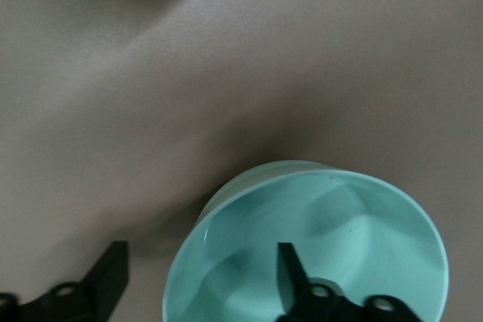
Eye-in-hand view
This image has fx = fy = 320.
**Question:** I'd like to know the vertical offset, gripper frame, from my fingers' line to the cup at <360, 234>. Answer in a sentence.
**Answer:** Viewed through the wrist-mounted camera, the cup at <360, 234> is displaced vertically from the gripper's boresight by 7 millimeters up.

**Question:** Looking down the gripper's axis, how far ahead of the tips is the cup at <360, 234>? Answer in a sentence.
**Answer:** In the pointing direction, the distance still to close between the jaws and the cup at <360, 234> is 8 millimeters.

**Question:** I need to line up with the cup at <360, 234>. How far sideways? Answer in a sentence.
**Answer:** The side offset from the fingertips to the cup at <360, 234> works out to 85 millimeters right.

